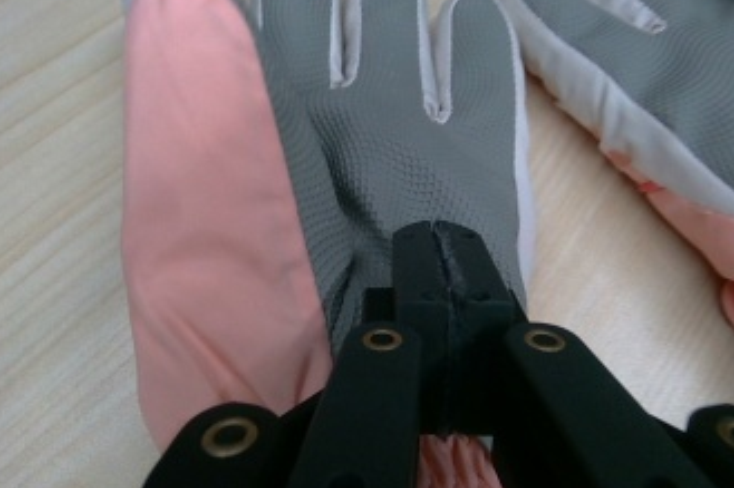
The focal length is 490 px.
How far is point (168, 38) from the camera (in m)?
0.142
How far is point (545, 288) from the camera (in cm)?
14.2
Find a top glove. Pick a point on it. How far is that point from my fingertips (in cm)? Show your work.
Where the fingertips would meet: at (431, 264), depth ≈ 11.4 cm
Top glove: at (320, 134), depth ≈ 13.3 cm
Ahead = object depth - fingertip depth = 13.3 - 11.4 = 1.9 cm
Right of the fingertips ≈ -2.9 cm
Down from the fingertips ≈ -3.4 cm
Distance = sqrt(ahead^2 + right^2 + down^2) = sqrt(1.9^2 + (-2.9)^2 + (-3.4)^2) = 4.9 cm
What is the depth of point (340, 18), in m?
0.161
